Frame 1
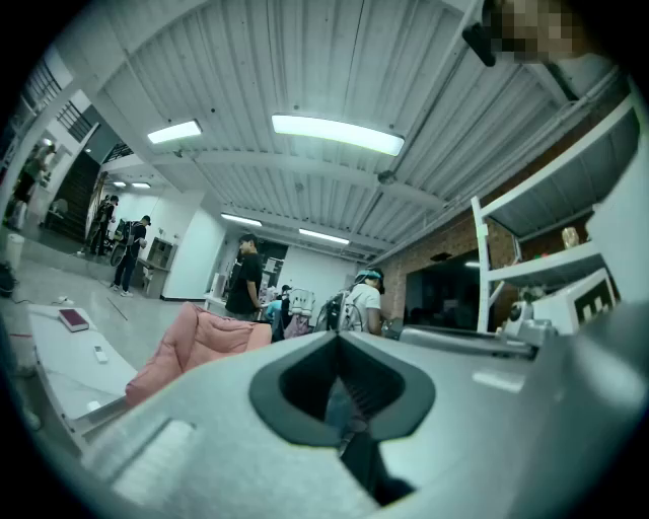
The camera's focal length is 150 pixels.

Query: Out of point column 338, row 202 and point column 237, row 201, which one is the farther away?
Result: point column 237, row 201
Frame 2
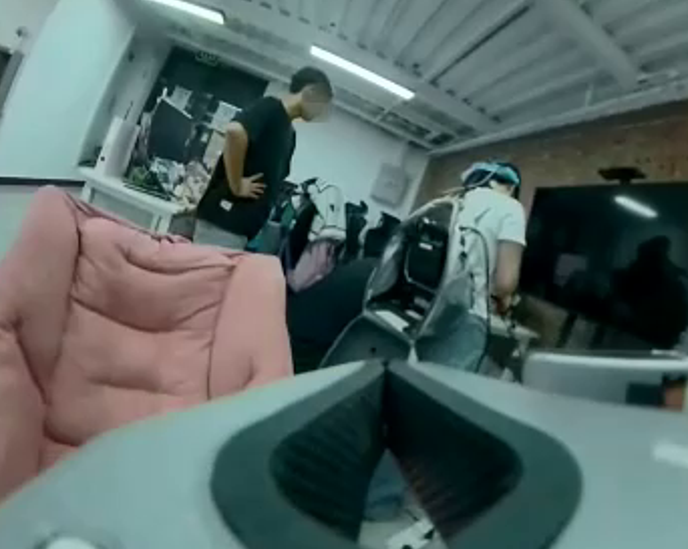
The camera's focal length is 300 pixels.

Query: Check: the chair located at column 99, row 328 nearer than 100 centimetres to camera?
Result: Yes.
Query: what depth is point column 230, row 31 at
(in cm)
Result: 300
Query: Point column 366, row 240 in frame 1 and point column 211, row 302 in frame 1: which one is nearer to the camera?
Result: point column 211, row 302 in frame 1
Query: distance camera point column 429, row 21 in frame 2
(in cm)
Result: 196
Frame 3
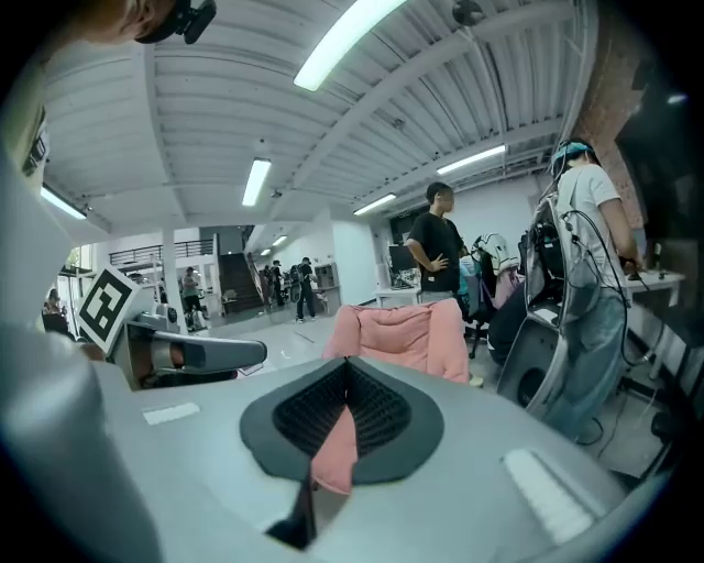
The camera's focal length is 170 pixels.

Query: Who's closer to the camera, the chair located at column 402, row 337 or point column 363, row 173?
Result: chair located at column 402, row 337
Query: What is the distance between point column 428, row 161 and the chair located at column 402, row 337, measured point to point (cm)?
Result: 333
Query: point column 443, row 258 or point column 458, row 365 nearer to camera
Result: point column 458, row 365
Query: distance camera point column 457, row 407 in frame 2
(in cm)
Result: 8
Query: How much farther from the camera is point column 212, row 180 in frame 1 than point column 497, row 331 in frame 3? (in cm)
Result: 181
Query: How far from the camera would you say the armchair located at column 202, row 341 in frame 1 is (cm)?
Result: 72
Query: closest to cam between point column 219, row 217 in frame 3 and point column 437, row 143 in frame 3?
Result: point column 437, row 143 in frame 3
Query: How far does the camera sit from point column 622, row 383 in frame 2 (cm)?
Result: 12
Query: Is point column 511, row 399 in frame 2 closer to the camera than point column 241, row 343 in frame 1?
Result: Yes.
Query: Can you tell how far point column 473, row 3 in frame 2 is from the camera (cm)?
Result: 156
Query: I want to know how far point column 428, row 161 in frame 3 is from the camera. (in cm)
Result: 258
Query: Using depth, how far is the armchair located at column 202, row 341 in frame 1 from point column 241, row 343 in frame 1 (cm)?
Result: 26
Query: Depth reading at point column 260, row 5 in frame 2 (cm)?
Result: 247
